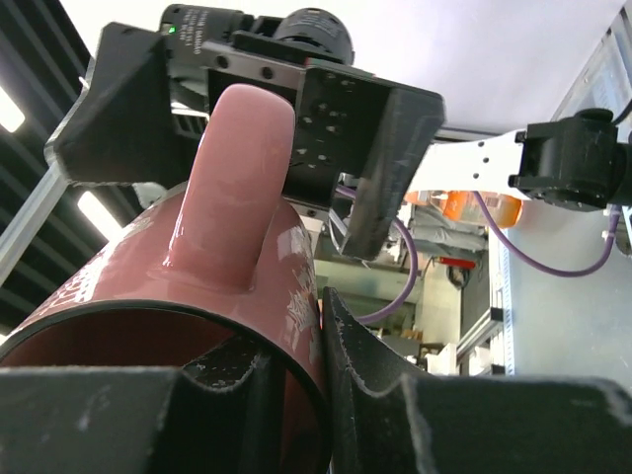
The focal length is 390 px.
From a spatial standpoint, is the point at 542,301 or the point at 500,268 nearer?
the point at 542,301

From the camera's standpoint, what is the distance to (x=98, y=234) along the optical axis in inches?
116.49

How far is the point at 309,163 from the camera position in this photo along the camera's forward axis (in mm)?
194

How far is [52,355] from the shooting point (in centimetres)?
10.4

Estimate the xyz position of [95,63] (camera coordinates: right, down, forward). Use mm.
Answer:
(-76, -61, 132)

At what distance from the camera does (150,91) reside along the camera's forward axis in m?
0.152

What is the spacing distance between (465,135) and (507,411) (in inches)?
31.54

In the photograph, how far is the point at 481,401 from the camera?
0.108 feet

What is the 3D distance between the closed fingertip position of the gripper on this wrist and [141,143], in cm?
8.9

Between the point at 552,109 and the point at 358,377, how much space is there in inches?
30.85

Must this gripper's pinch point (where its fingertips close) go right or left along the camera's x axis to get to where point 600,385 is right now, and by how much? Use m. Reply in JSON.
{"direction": "right", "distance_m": 0.029}

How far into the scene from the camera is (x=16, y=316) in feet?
8.010

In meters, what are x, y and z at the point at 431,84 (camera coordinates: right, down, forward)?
(0.207, -0.281, 0.693)

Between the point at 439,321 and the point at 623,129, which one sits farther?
the point at 439,321

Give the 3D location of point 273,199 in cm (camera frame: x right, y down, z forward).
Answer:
(-1.1, -1.0, 9.8)

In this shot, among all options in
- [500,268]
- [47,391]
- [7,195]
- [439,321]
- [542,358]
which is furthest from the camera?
[439,321]

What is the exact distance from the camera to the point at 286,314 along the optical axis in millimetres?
101

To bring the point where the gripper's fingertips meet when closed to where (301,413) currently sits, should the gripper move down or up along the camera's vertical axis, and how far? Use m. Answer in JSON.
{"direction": "down", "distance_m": 0.032}

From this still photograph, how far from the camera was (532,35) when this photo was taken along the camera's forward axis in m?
0.588

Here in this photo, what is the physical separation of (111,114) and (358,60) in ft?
2.099

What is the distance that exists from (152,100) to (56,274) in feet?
10.081

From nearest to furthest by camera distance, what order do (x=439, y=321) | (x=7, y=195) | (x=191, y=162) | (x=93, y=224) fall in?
1. (x=191, y=162)
2. (x=7, y=195)
3. (x=93, y=224)
4. (x=439, y=321)

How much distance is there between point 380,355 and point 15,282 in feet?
9.826

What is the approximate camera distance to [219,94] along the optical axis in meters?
0.189

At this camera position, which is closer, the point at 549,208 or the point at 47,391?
the point at 47,391

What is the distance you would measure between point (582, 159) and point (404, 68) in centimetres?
41.2

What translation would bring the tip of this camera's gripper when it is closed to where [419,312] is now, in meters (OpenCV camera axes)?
(1.329, 0.907, 4.814)
